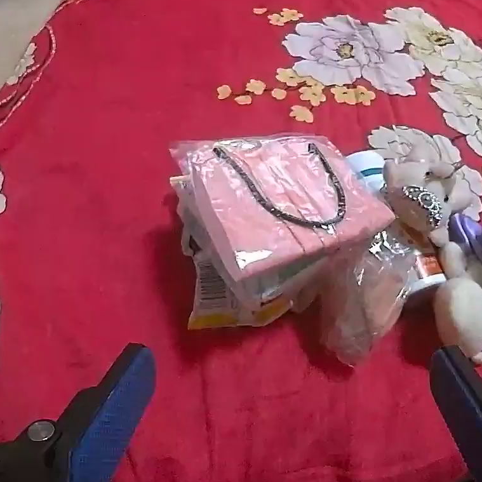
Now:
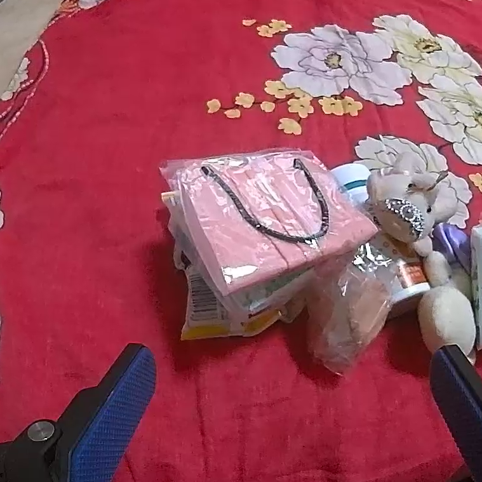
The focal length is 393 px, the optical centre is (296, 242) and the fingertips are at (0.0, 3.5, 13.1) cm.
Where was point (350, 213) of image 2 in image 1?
[366, 199]
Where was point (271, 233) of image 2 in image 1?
[286, 217]
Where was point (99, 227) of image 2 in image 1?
[103, 212]
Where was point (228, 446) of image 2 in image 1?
[234, 441]
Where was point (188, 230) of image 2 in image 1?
[199, 212]
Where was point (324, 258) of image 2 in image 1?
[339, 245]
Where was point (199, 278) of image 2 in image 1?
[209, 264]
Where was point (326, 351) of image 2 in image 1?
[339, 342]
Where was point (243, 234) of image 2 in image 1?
[257, 217]
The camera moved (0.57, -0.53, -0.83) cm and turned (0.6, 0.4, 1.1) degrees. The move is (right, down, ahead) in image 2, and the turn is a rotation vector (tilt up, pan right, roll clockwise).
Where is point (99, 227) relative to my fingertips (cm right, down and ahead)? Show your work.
In image 1: (103, 212)
Lens distortion: too large to triangulate
Depth ~ 26.6 cm
Right of the camera ~ -14.6 cm
Down from the camera ~ -1.1 cm
From the fingertips = (right, down, depth) - fingertips = (-14.6, -1.1, 26.6) - (0.0, 3.5, 13.1) = (-14.6, -4.6, 13.5) cm
Is that point where the fingertips would close? no
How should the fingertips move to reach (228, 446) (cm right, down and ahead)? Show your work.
In image 1: (234, 441)
Lens distortion: too large to triangulate
Depth ~ 19.9 cm
Right of the camera ~ -3.9 cm
Down from the camera ~ 11.6 cm
From the fingertips = (right, down, depth) - fingertips = (-3.9, 11.6, 19.9) - (0.0, 3.5, 13.1) = (-3.9, 8.1, 6.8) cm
Is that point where the fingertips would close? no
